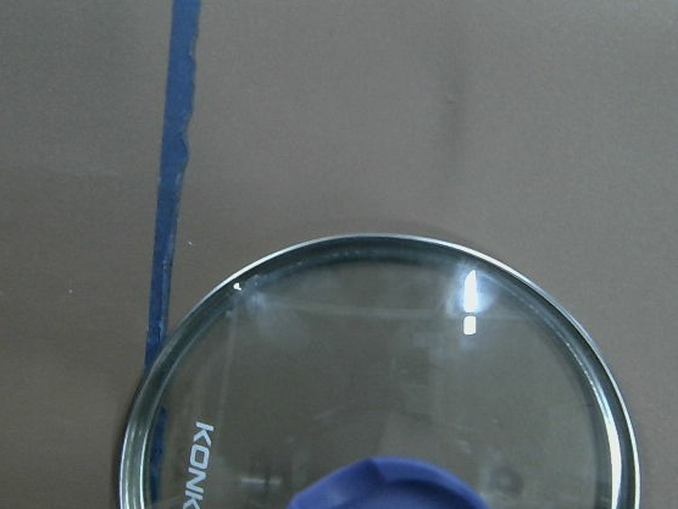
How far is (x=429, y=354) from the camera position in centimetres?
19.7

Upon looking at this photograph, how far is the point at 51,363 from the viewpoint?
0.20 meters

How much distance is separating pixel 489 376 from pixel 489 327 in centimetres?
1.7

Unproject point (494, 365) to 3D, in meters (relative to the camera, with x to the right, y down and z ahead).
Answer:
(0.054, 0.039, 0.197)

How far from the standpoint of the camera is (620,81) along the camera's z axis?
0.19m

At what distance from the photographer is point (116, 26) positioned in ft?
0.64

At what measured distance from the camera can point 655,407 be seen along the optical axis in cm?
19.6

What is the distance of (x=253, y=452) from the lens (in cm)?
20.2

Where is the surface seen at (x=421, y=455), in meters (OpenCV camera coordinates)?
(0.029, 0.071, 0.199)

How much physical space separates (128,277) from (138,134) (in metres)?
0.05

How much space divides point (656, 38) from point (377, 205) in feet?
0.36

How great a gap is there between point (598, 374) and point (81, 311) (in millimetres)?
182

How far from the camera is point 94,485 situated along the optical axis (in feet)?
0.67

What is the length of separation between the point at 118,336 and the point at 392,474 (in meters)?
0.11

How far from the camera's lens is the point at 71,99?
0.649 feet

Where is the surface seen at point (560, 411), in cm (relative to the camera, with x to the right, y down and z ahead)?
(7.7, 5.5, 19.7)

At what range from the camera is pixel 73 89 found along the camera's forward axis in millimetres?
198

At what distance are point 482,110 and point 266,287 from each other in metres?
0.10
